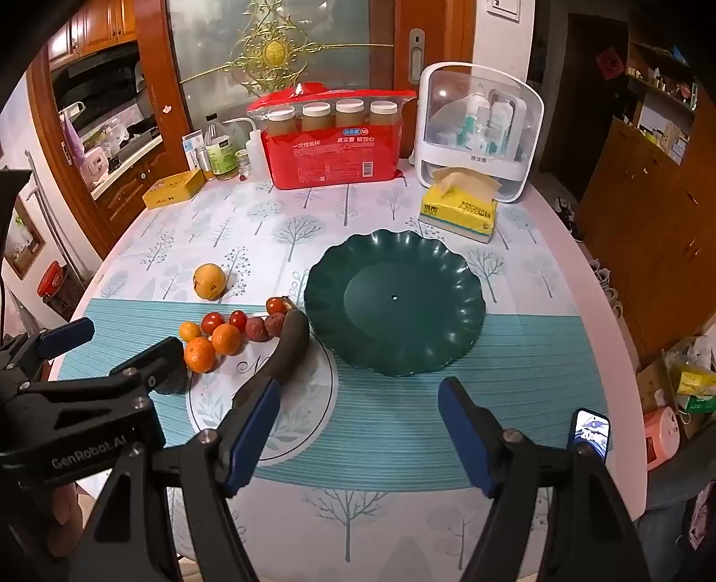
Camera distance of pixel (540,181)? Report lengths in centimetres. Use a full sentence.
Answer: From where the picture was taken, pixel (540,181) is about 215.5 cm away.
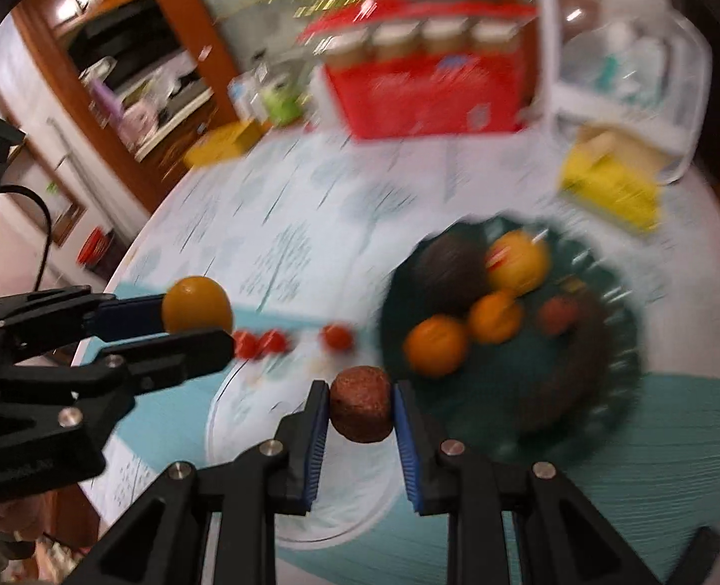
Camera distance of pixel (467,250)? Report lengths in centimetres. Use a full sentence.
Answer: From where the picture was taken, pixel (467,250) is about 22.8 cm away.
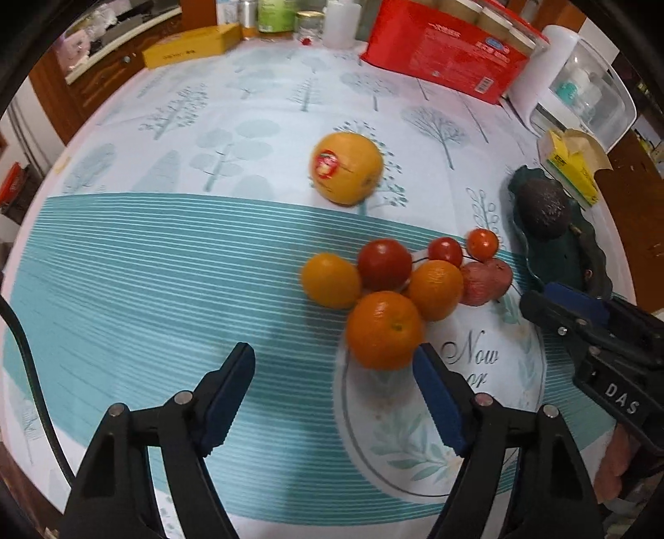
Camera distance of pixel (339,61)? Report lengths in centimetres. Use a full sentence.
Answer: From where the picture was taken, pixel (339,61) is about 28.8 cm away.
